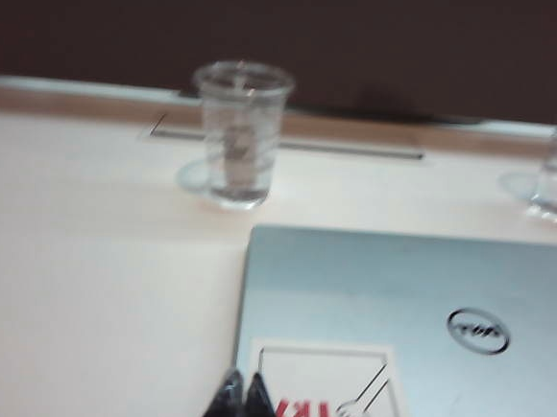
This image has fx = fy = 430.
pixel of the laptop ... (405, 301)
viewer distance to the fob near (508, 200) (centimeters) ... Not found.
